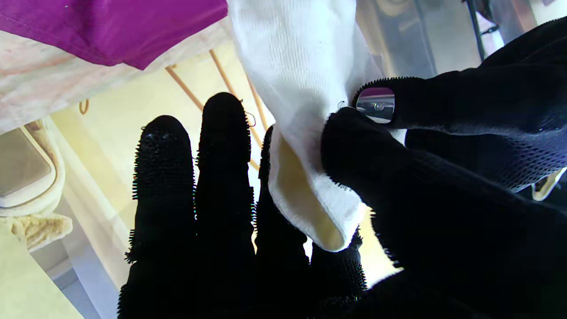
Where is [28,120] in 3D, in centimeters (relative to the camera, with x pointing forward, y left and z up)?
(36.3, 39.0, 5.9)

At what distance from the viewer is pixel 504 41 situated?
3.825 ft

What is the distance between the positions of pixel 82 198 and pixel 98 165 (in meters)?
0.065

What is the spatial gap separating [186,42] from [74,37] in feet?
0.643

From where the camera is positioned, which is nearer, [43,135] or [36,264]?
[36,264]

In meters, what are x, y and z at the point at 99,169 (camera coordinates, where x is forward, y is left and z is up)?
(0.451, 0.345, -0.020)

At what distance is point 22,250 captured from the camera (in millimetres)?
183

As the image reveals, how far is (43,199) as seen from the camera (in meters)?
0.402

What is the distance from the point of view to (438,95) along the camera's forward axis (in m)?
0.094

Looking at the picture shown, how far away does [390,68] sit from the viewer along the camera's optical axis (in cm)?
72.7

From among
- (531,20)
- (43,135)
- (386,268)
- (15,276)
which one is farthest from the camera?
(531,20)

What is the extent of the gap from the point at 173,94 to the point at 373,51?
547 millimetres

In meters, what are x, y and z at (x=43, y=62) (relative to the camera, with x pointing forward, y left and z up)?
(0.261, 0.263, 0.106)

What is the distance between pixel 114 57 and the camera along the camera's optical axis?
292mm

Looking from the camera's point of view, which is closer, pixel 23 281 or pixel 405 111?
pixel 405 111

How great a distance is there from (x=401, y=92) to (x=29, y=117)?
19.58 inches

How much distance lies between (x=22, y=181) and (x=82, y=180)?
0.265ft

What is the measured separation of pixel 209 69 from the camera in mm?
536

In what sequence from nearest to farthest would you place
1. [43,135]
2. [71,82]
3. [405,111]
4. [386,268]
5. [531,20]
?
[405,111] < [71,82] < [43,135] < [386,268] < [531,20]

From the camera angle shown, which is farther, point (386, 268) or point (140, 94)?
point (386, 268)

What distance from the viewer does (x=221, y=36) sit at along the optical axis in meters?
0.462

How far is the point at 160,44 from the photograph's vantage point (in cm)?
34.1

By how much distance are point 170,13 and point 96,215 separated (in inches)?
14.44
